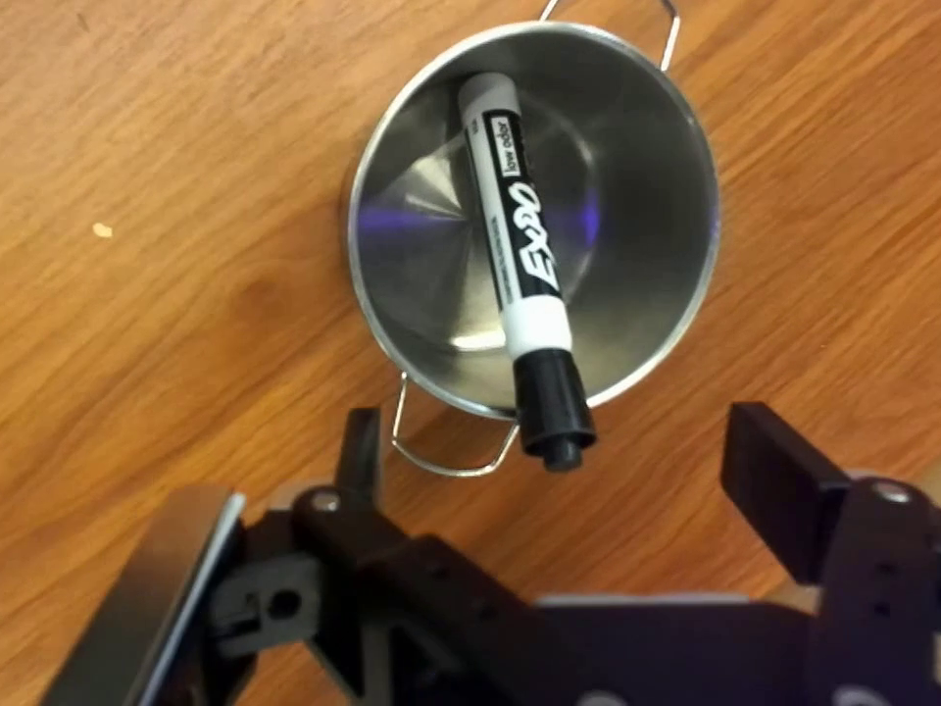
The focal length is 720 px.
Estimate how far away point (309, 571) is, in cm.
10.9
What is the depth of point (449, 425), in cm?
24.7
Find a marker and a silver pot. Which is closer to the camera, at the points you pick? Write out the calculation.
Marker: at (555, 418), depth ~ 16.5 cm
Silver pot: at (616, 138), depth ~ 20.2 cm
Depths: 16.5 < 20.2
Closer: marker
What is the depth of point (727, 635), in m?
0.086
